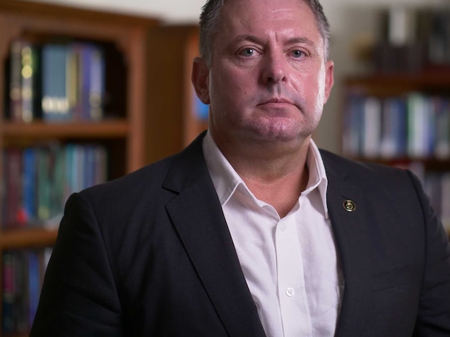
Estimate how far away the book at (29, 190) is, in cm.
306.2
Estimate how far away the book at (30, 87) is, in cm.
305.9
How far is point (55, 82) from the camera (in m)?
3.140
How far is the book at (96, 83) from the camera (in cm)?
333.8
